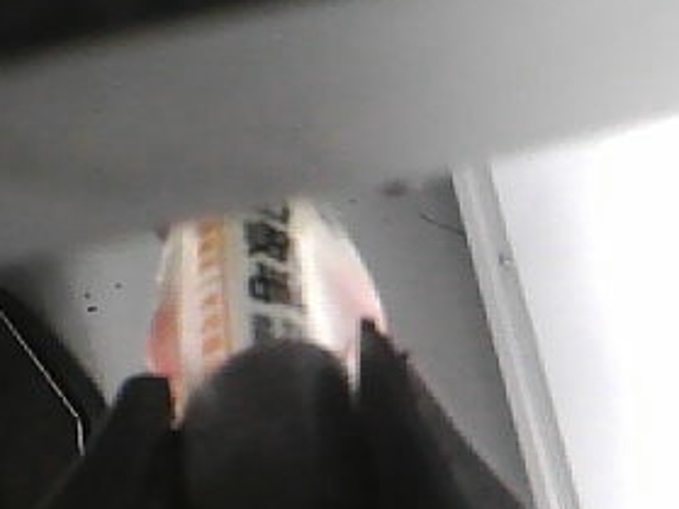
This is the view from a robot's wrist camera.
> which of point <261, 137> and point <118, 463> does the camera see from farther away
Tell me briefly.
Point <261, 137>, by depth.
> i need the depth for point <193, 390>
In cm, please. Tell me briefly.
Around 11.1 cm.
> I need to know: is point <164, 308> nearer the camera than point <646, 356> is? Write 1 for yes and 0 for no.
1
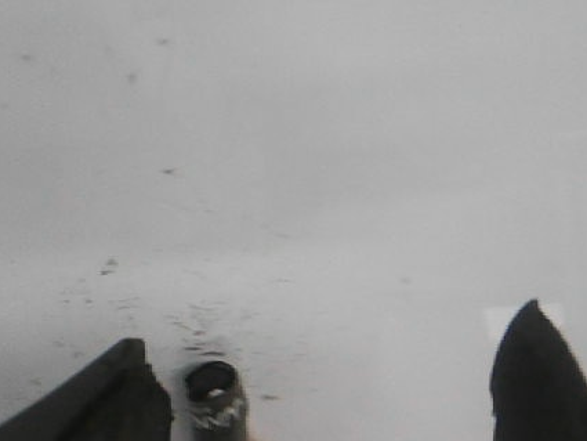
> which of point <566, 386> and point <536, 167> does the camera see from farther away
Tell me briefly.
Point <536, 167>, by depth.
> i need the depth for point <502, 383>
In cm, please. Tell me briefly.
Around 11.4 cm.
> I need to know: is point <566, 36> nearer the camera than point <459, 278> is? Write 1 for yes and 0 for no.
1
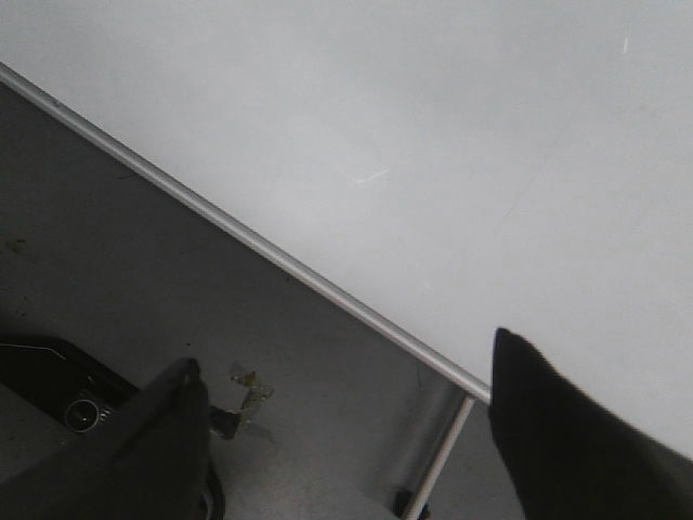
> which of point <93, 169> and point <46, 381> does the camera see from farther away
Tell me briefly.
Point <93, 169>, by depth.
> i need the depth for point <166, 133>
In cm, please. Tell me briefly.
Around 43.7 cm.
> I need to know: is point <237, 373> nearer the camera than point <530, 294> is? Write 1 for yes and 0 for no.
0
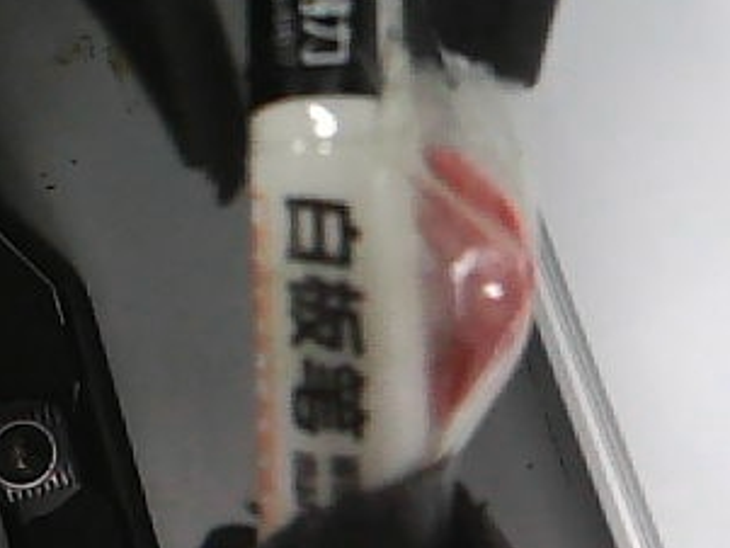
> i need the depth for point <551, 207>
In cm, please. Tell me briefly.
Around 42.5 cm.
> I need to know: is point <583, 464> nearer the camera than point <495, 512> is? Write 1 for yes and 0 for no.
1
